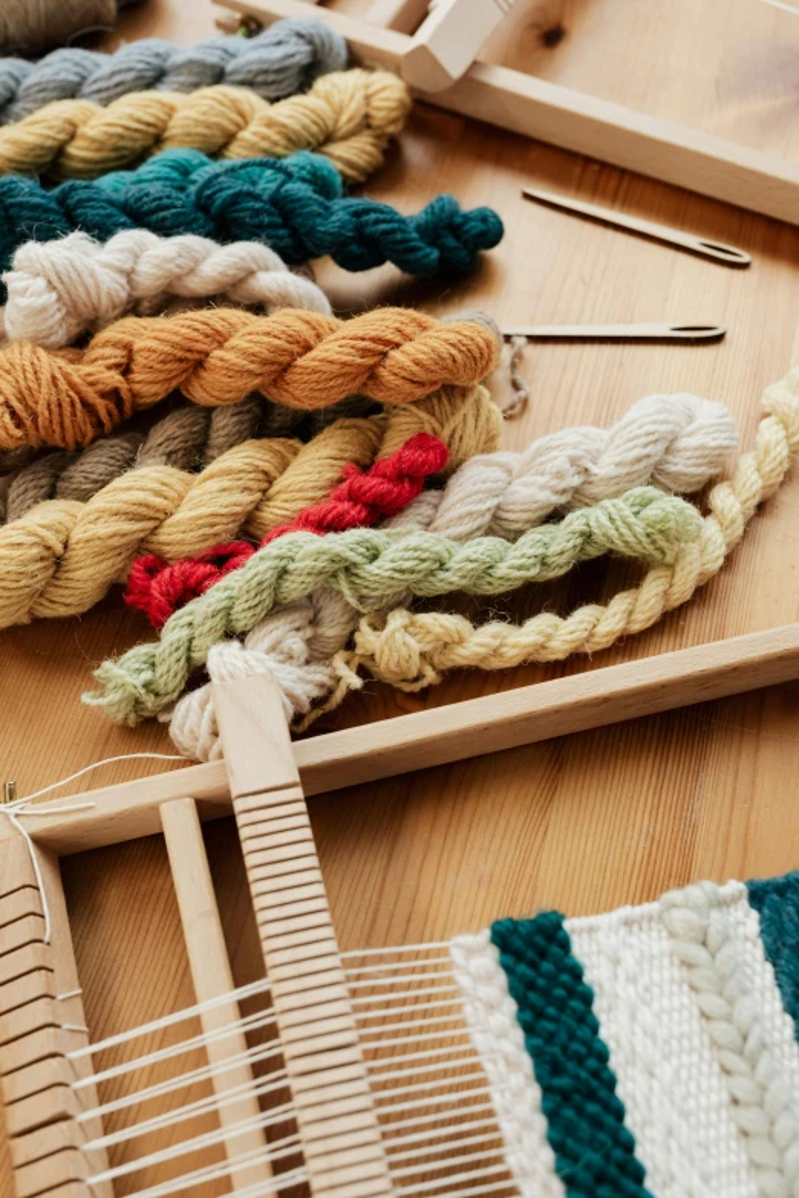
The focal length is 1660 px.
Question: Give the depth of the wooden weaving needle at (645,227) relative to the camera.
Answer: 594 mm.

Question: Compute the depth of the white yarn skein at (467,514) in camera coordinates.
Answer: 511 mm.

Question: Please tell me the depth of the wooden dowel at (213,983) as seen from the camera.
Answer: 448 mm.

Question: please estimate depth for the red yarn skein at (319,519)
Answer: 507 mm.

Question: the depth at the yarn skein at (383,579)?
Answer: 491 mm.

